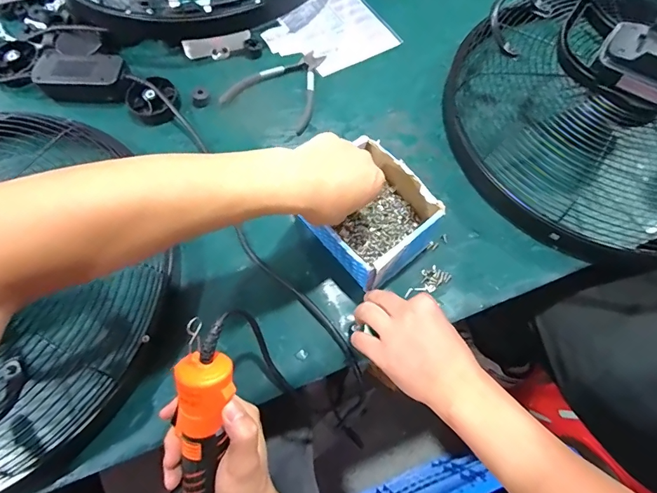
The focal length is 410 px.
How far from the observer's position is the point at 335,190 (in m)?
0.350

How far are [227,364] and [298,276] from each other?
159mm

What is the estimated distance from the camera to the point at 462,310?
1.504 ft

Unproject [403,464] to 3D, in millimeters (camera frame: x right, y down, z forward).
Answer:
(183, 531, 1009)

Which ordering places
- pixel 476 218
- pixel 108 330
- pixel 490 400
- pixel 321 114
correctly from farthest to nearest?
pixel 321 114 > pixel 476 218 > pixel 108 330 > pixel 490 400

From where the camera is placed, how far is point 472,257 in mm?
486

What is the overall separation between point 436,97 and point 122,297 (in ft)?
1.588

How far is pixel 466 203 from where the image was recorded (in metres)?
0.519

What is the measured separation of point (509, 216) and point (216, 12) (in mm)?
467

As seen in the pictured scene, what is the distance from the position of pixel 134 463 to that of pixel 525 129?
71.6 centimetres

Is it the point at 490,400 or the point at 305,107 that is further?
the point at 305,107

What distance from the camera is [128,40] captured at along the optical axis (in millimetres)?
608

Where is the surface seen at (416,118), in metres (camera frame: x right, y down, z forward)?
(0.121, -0.177, 0.571)

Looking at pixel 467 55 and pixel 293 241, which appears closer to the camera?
pixel 293 241

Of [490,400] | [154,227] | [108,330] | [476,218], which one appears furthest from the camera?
[476,218]

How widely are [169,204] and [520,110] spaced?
510 millimetres

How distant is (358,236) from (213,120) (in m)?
0.268

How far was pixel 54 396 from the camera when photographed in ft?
1.380

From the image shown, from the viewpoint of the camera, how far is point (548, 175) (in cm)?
53.5

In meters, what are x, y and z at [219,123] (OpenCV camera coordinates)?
(-0.149, -0.168, 0.567)

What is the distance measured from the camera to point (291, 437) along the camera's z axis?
540 mm

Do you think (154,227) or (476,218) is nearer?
(154,227)

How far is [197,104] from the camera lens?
57.0 cm
